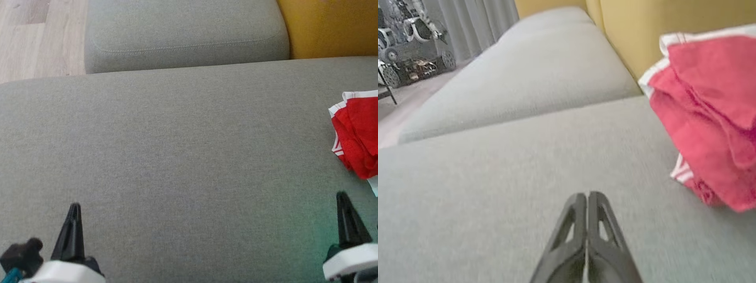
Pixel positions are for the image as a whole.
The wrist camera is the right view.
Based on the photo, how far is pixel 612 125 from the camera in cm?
36.6

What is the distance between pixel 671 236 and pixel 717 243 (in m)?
0.029

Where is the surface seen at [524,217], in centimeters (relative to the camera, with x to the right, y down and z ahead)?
(-3.5, 6.2, 24.8)

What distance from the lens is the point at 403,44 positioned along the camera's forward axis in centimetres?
326.9

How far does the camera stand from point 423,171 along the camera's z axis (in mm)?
370

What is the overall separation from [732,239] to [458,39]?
13.222ft

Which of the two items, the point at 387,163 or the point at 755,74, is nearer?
the point at 755,74

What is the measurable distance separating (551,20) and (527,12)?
1105 millimetres

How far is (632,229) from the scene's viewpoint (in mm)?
213

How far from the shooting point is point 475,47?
3.827m

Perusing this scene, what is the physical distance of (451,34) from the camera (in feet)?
12.303

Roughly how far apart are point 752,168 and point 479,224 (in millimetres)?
203

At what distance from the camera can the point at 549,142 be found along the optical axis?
1.191ft

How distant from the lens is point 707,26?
1.748ft

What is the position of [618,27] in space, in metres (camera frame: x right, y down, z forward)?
(0.154, -0.336, 0.960)

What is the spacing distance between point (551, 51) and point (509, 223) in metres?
0.816

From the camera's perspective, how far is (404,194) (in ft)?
1.072

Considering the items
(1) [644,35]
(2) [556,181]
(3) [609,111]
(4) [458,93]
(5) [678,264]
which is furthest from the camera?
(4) [458,93]

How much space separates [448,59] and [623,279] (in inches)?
145.50

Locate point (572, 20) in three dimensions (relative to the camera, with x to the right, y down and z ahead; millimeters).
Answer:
(32, -649, 1764)

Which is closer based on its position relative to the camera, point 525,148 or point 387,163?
point 525,148

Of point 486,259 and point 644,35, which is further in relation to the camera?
point 644,35

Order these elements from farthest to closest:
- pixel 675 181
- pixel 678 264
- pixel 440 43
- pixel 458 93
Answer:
pixel 440 43 → pixel 458 93 → pixel 675 181 → pixel 678 264
